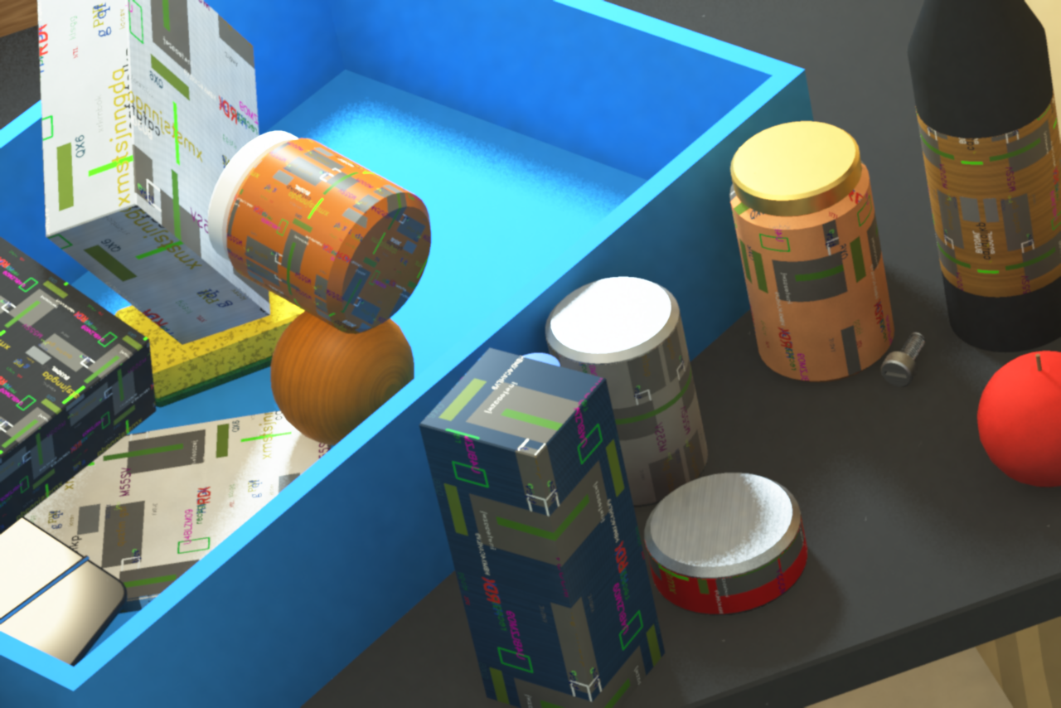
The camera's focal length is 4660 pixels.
**Question:** What is the depth value of the jar at [811, 252] (m)? Return JSON.
**Answer:** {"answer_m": 2.57}

**Question:** Distance of the box at [147, 152] from the lens (m)? Return JSON.
**Answer:** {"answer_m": 2.61}

**Question:** quick q: the can at [638, 375] under 2 meters from the cam? Return JSON.
**Answer:** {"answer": false}

**Question:** How far away does the surface at [83, 429] sit from the point where this was shot (m)? Return JSON.
**Answer:** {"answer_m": 2.56}

